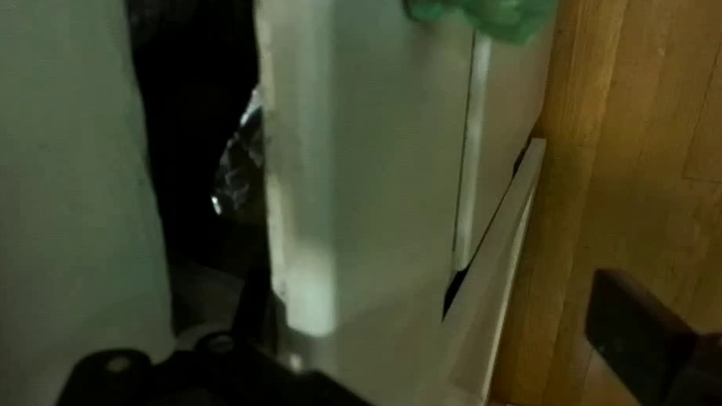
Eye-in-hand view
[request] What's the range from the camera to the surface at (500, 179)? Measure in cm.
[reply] 55.6 cm
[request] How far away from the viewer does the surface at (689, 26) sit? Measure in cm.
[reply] 77.1 cm
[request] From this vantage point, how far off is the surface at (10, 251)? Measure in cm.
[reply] 8.8 cm
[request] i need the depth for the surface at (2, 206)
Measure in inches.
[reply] 3.4 in
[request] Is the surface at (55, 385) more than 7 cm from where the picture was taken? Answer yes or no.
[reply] yes
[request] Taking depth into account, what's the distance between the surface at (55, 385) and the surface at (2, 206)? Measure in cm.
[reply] 3.7 cm
